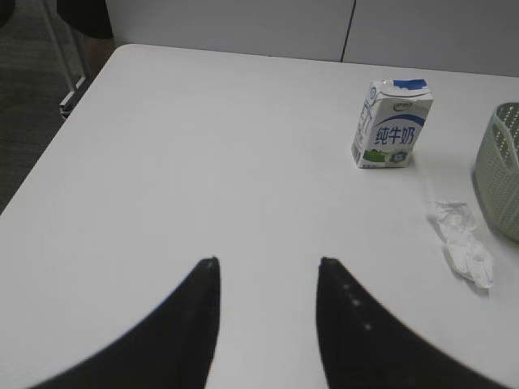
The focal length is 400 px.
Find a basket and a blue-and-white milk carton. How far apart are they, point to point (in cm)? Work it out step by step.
Basket: pixel (500, 178), depth ≈ 42.5 cm
Blue-and-white milk carton: pixel (391, 123), depth ≈ 46.8 cm
Offset in the image plane ≈ 12.0 cm
Depth offset = 46.8 − 42.5 = 4.3 cm
Straight-line distance = √(offset in the image plane² + depth offset²) = √(12.0² + 4.3²) = 12.7 cm
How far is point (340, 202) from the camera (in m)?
0.476
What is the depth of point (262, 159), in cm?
52.2
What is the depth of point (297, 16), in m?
0.661
